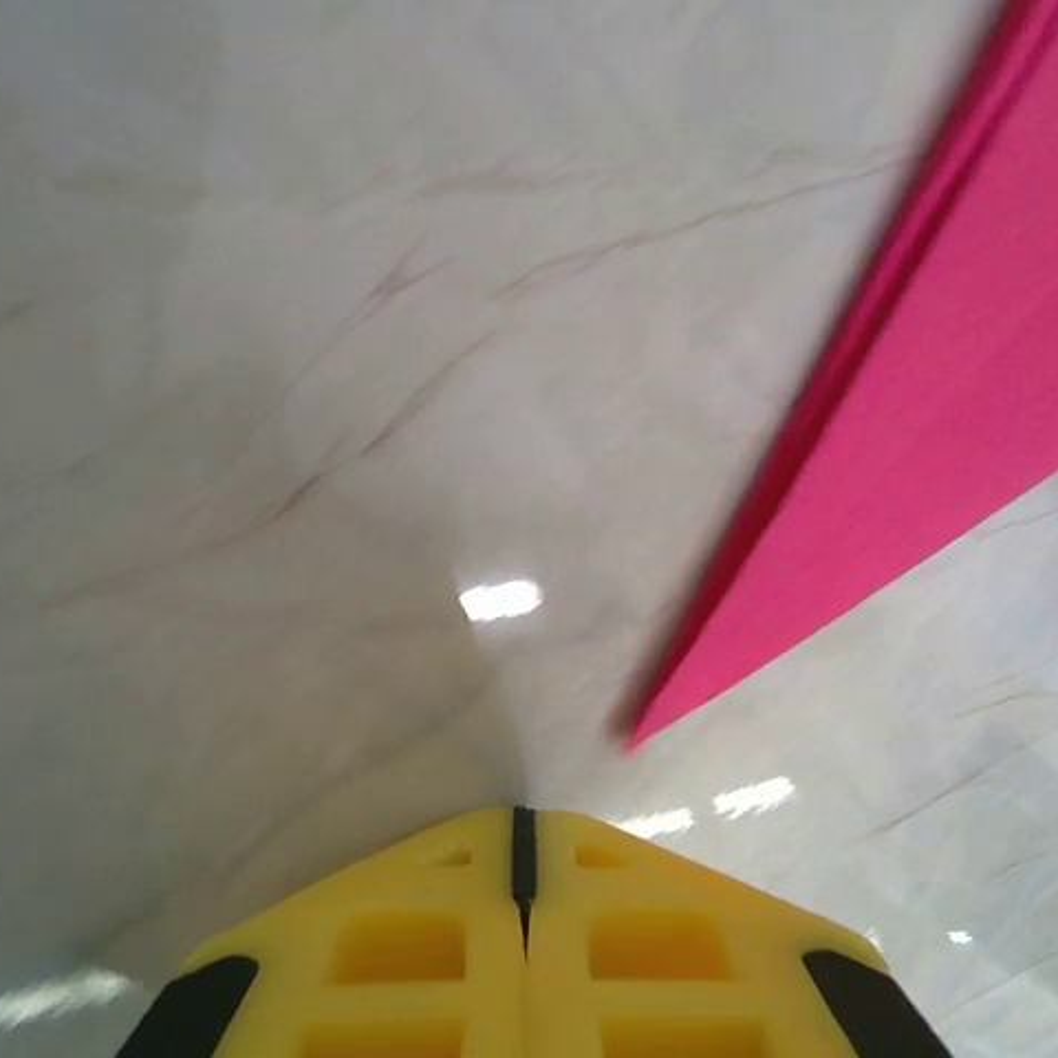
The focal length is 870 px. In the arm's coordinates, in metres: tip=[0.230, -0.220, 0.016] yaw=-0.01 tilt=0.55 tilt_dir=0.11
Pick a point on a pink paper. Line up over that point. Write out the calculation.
Pink paper: pixel (1048, 287)
Going straight down, the gripper lands at: (513, 844)
Gap right in the image ≈ 0.072 m
Gap up in the image ≈ 0.056 m
Image right, in the arm's axes = (cos(yaw), sin(yaw)) = (cos(-0.01), sin(-0.01)) = (1.000, -0.010)
Image up, in the arm's axes = (-sin(yaw), cos(yaw)) = (0.010, 1.000)
Move = gap right × image right + gap up × image up = 0.072 × (1.000, -0.010) + 0.056 × (0.010, 1.000) = (0.073, 0.055) m
New position = tip + move = (0.230, -0.220) + (0.073, 0.055) = (0.303, -0.165) m
Distance to move = √(0.073² + 0.055²) = 0.091 m
Lined up to begin with (within 0.02 m)? 0.091 ≥ 0.02, so no
